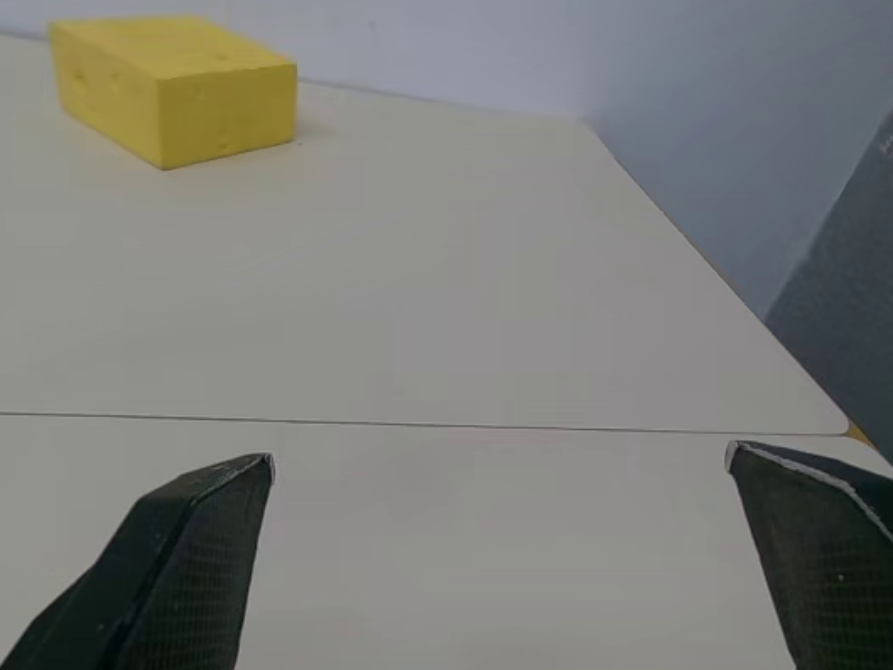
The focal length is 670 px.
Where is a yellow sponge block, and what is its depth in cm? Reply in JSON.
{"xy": [179, 88], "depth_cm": 34.3}
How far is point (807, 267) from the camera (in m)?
0.744
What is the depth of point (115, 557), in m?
0.067
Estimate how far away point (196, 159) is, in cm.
37.7
